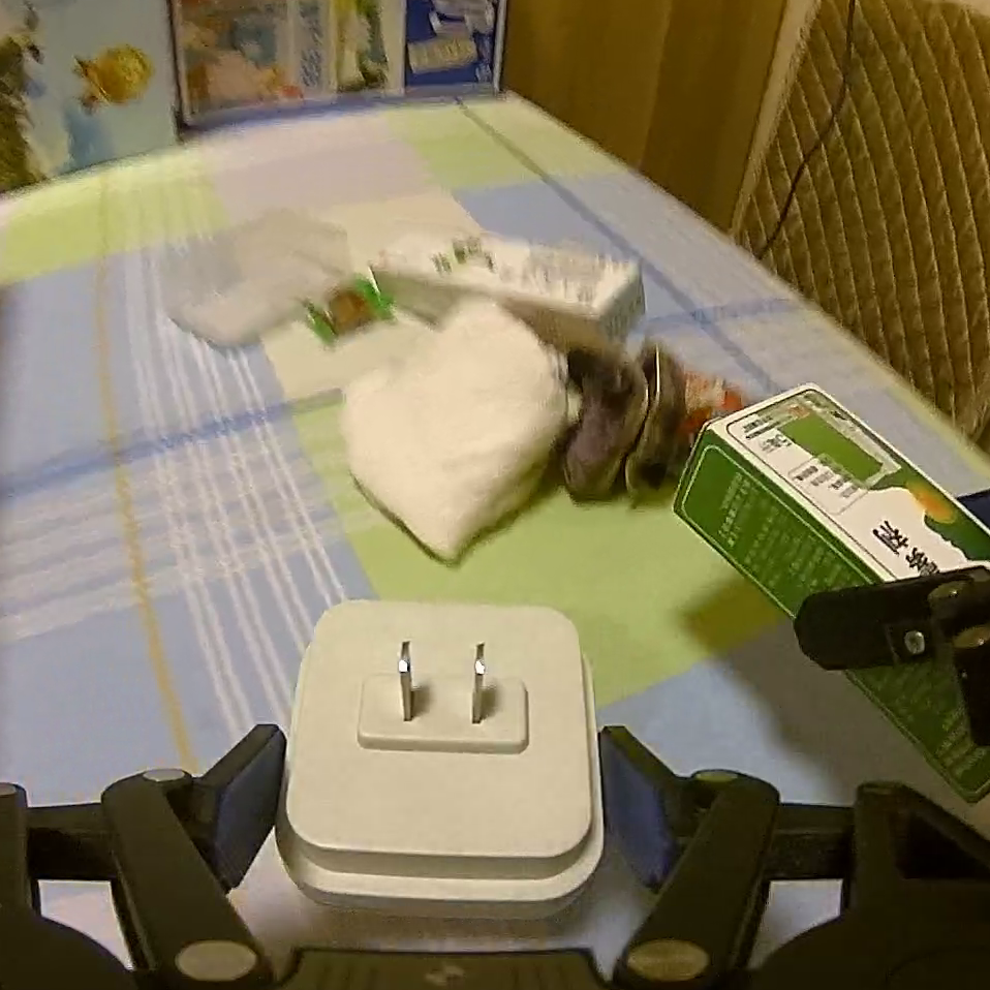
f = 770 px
Let me know whether the white plug adapter at <442, 767> exceeds 4 centimetres in width.
[1] No [2] Yes
2

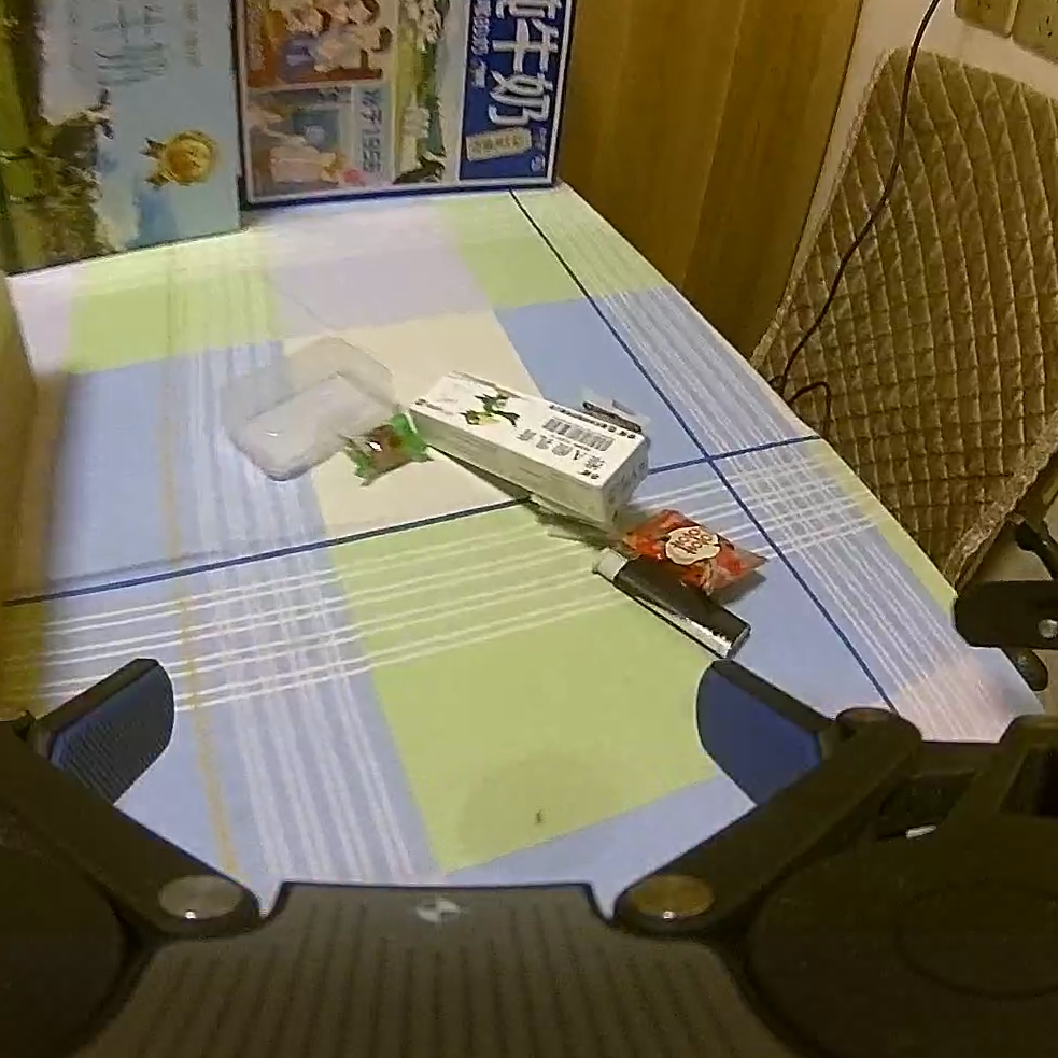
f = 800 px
Let me know whether the white carton at <574, 462> exceeds 6 centimetres in width.
[1] No [2] Yes
1

